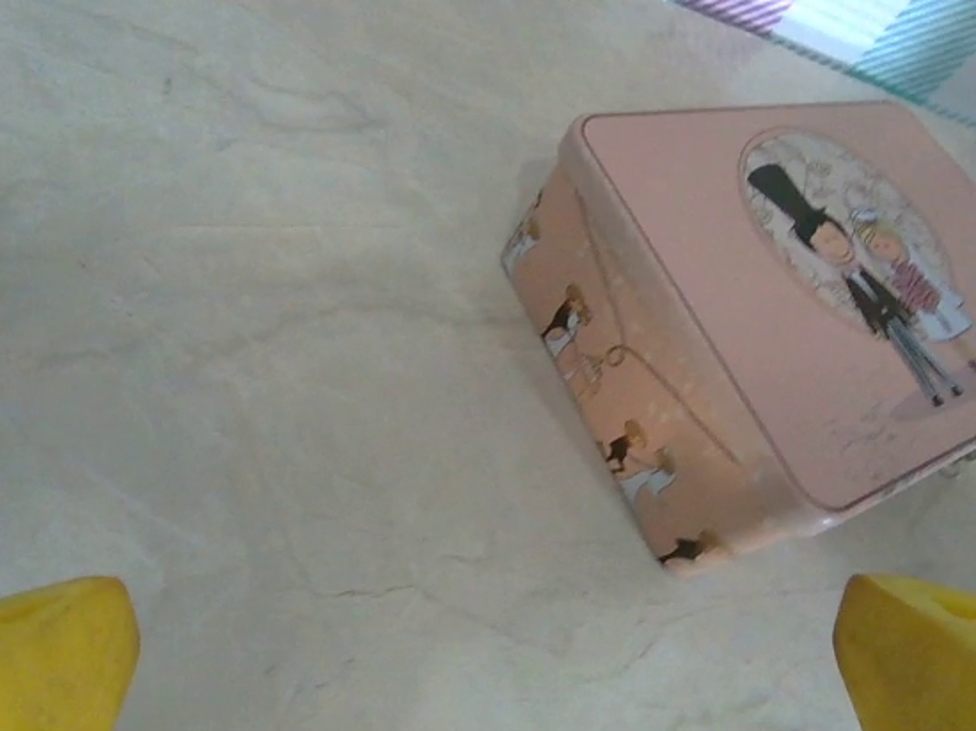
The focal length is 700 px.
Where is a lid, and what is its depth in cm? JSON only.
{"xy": [877, 318], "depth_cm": 28.0}
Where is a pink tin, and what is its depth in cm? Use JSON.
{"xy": [787, 314], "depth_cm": 26.1}
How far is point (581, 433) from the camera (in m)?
0.306
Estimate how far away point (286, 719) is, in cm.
21.5
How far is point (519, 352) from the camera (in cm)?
31.7
